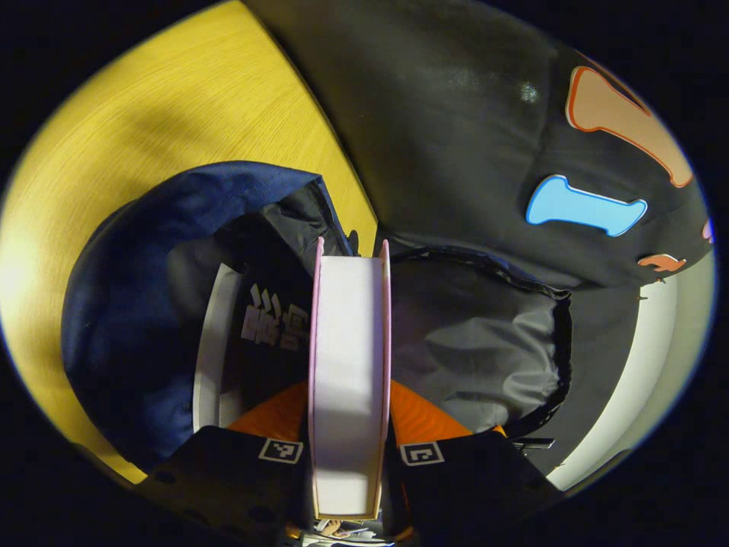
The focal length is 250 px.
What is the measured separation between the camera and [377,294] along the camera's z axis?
4.60 inches

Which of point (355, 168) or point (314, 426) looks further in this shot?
point (355, 168)

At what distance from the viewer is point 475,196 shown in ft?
1.150

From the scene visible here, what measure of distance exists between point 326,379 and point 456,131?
0.313 m

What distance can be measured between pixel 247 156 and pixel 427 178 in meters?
0.272

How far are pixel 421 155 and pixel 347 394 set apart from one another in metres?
0.333

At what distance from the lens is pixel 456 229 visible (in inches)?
18.55

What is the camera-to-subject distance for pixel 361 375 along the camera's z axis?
101 mm

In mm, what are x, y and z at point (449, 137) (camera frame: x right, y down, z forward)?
(109, -193, 247)

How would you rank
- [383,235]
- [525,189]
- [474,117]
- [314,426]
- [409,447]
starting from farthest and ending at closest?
[383,235] > [525,189] > [474,117] > [314,426] > [409,447]

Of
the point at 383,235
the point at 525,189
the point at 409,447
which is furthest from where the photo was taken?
the point at 383,235

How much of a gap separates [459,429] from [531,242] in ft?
1.617

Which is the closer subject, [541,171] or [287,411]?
[287,411]

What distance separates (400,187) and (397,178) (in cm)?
2.5

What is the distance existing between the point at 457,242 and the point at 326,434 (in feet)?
1.695

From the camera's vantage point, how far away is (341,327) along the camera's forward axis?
11.1cm

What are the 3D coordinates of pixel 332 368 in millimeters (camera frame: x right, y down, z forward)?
(-14, 49, 102)

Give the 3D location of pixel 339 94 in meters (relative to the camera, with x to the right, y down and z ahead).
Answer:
(-0.026, -0.246, 0.217)

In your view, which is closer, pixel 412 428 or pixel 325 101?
pixel 412 428

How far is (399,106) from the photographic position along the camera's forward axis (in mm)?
219

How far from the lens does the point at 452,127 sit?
9.02 inches

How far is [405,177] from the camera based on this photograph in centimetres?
35.9

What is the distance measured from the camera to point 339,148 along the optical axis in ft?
1.061
